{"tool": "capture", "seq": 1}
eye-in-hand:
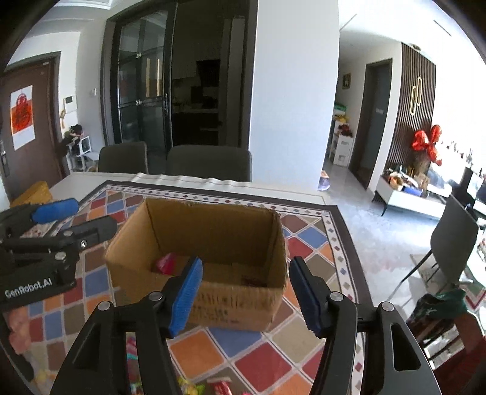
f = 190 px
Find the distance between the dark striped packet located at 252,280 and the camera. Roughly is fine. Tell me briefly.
336 mm.
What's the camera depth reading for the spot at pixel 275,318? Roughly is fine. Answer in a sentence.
It's 285 mm away.
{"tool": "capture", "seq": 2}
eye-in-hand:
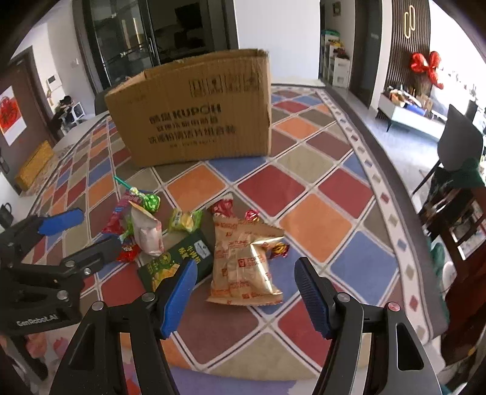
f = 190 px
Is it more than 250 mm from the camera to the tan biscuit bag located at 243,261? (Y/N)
N.
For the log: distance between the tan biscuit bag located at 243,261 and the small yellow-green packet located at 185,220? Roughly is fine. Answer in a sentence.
That's roughly 91 mm.
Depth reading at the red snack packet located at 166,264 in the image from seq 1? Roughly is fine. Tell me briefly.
313 mm, roughly.
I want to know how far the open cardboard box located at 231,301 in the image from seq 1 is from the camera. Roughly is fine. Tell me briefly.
Maybe 186 mm.
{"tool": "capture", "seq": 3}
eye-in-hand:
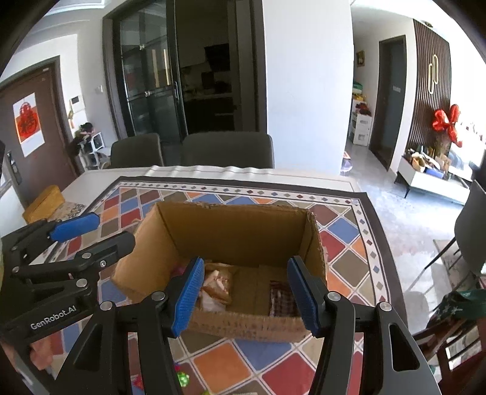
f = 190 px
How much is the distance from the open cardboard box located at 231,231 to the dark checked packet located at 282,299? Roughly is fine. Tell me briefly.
Straight line: 141 mm.
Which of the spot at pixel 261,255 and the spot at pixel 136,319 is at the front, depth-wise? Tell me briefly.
the spot at pixel 136,319
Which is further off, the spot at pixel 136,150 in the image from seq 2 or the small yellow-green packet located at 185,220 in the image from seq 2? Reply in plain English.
The spot at pixel 136,150 in the image from seq 2, by depth.
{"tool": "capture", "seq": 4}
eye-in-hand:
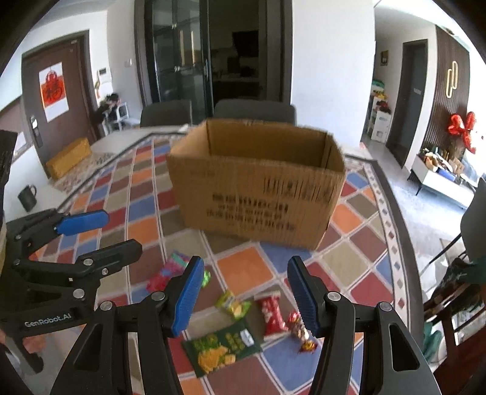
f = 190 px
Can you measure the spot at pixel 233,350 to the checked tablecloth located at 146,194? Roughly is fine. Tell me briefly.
Best guess: 385 mm.
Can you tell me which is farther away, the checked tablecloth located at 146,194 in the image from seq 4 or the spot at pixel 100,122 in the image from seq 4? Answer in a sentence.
The spot at pixel 100,122 in the image from seq 4 is deeper.
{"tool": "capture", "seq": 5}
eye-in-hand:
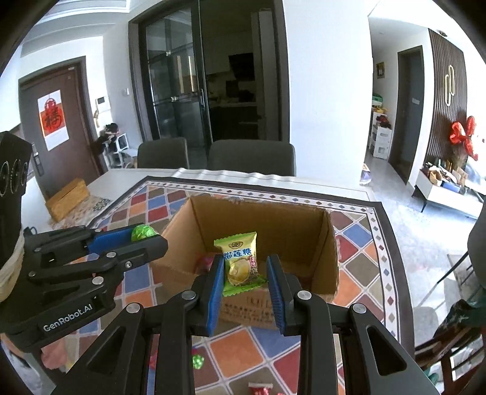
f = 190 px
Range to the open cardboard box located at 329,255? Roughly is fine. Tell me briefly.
221 mm or so.
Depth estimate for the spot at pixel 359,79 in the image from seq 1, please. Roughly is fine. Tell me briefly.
About 2346 mm.
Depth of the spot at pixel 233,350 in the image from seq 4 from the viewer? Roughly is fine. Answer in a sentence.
It's 173 mm away.
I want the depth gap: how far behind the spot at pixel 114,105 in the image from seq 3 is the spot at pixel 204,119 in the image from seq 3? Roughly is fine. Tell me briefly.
Something like 1858 mm.
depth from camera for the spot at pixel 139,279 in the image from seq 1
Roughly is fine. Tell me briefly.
185 mm, roughly.
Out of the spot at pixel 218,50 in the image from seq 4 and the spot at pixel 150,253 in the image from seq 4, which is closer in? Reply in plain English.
Should be the spot at pixel 150,253 in the image from seq 4.
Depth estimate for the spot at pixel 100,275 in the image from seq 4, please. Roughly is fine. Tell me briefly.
Somewhere near 89 mm.
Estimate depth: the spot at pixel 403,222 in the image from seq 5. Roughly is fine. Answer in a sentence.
That's 1415 mm.
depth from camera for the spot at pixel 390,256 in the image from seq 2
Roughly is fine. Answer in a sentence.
The camera is 163 mm from the spot at pixel 390,256 in the image from seq 2.
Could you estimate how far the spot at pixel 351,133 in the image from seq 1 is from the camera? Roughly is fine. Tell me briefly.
About 2940 mm from the camera.
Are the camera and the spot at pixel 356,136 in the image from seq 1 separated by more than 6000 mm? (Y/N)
N.
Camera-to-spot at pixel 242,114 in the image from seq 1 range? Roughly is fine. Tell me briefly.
Roughly 1255 mm from the viewpoint.
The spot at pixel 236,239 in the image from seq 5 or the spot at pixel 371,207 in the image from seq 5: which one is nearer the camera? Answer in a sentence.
The nearer one is the spot at pixel 236,239 in the image from seq 5.
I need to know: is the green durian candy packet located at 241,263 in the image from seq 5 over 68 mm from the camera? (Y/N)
Y.
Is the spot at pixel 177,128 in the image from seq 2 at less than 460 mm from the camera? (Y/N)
Y.
